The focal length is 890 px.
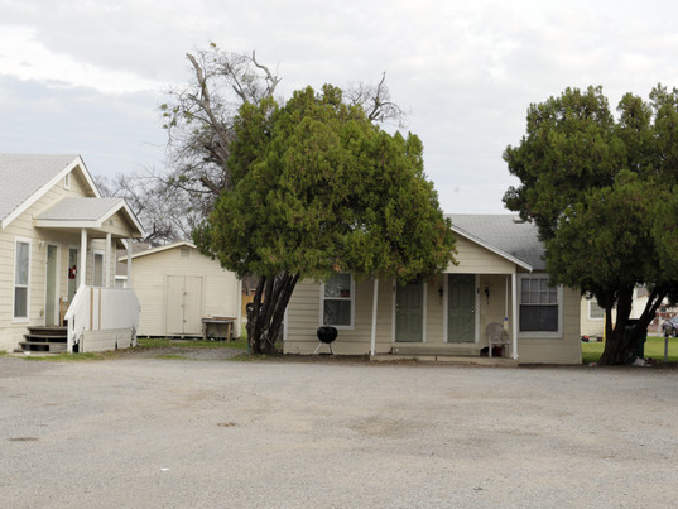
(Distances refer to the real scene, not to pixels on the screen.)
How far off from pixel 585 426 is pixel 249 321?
1305 centimetres

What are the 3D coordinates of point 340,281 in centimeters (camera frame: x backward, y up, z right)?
(-2264, -68, 3)

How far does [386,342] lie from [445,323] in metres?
1.55

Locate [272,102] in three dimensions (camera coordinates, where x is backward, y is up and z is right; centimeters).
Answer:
(-2111, 360, -159)

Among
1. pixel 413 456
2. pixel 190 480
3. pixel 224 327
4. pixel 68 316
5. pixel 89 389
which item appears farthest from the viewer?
pixel 224 327

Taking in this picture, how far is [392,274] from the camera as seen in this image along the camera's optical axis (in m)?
18.8

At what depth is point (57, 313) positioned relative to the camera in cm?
2197

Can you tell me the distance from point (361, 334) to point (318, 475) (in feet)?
51.2

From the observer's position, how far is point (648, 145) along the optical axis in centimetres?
1973

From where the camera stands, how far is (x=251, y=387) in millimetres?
13844

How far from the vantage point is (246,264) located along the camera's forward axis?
1962 cm

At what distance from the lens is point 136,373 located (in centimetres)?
1584

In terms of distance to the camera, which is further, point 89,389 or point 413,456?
point 89,389

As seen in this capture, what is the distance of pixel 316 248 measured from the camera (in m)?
18.7

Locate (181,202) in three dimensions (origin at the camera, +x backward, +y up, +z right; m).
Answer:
(-39.27, 2.29, -6.99)

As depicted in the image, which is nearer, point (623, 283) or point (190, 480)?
point (190, 480)

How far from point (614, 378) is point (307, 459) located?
11010mm

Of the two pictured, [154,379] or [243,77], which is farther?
[243,77]

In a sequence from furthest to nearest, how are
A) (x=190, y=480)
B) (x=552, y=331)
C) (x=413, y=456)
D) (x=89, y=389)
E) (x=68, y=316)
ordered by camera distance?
(x=552, y=331), (x=68, y=316), (x=89, y=389), (x=413, y=456), (x=190, y=480)

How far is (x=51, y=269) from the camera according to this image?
2178 centimetres

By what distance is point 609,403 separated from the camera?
1254cm

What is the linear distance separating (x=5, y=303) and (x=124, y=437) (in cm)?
1161

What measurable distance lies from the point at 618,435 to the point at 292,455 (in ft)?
12.3
